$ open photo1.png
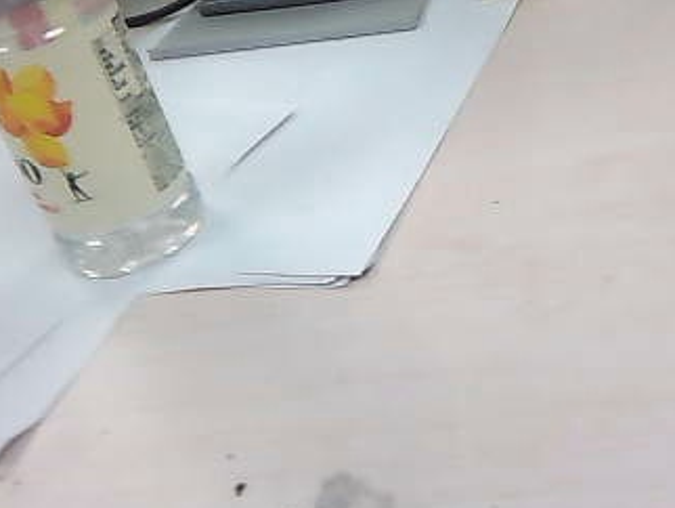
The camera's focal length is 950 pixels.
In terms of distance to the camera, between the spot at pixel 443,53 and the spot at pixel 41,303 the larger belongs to the spot at pixel 443,53.
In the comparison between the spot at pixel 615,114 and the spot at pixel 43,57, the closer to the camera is the spot at pixel 43,57.
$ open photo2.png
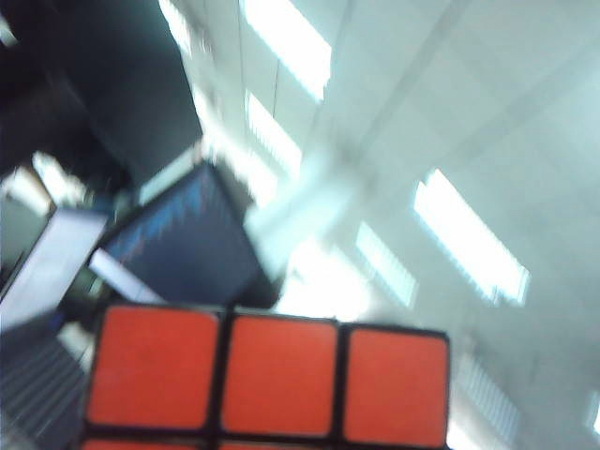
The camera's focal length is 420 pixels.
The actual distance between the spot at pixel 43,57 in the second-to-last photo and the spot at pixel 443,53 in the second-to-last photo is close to 23.3 centimetres.
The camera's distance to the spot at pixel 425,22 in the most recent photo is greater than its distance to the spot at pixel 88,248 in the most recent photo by 143.5 centimetres.
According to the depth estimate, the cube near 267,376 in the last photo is 7.6 centimetres from the camera.
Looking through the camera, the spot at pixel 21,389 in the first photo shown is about 37.9 centimetres away.
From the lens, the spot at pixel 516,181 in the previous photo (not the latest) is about 40.1 centimetres away.
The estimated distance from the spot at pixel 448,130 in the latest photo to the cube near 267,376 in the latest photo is 293.3 centimetres.
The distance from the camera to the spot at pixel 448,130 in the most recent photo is 278.3 centimetres.
